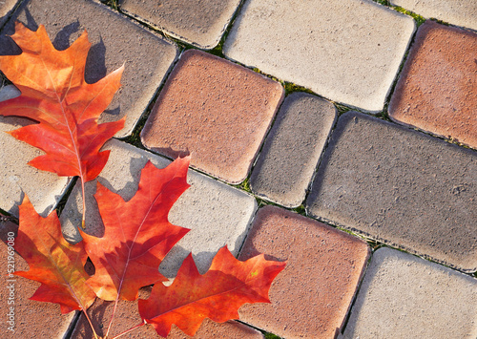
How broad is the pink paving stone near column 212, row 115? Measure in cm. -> 14.2
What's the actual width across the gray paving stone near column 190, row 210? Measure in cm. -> 11.8
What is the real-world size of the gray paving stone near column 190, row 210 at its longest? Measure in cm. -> 19.0
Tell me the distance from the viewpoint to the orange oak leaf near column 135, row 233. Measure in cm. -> 44.4
